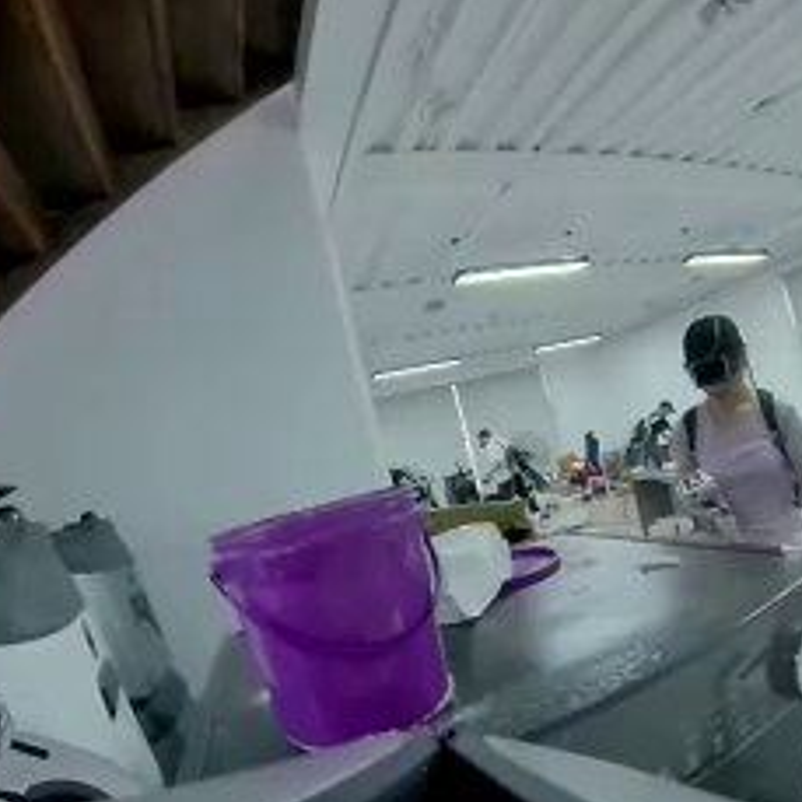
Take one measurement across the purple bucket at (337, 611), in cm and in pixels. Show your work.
True size ≈ 12.9 cm
Edges: (254, 644), (434, 599)
Size in the image = sqrt((434 - 254)^2 + (644 - 599)^2) = 186 px
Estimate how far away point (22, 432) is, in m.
1.34
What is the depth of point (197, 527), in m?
1.61
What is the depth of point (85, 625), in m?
0.58
